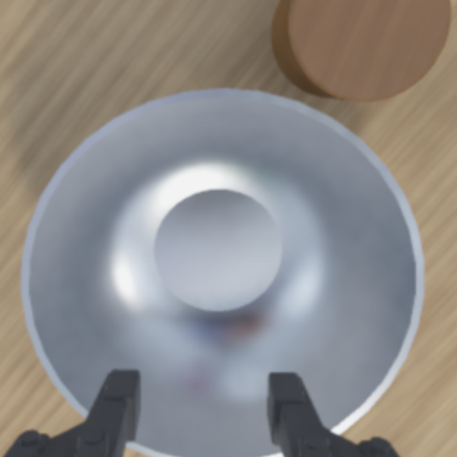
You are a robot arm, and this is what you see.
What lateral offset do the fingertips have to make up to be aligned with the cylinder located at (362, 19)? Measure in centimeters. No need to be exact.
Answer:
5 right
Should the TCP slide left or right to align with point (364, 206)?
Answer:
right
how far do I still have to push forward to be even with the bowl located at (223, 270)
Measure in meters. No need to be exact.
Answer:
0.11
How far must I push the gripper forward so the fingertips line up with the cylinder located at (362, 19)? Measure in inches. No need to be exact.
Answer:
2
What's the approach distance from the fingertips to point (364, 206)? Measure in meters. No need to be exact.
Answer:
0.08
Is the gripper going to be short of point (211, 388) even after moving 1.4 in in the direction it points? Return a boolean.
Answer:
true
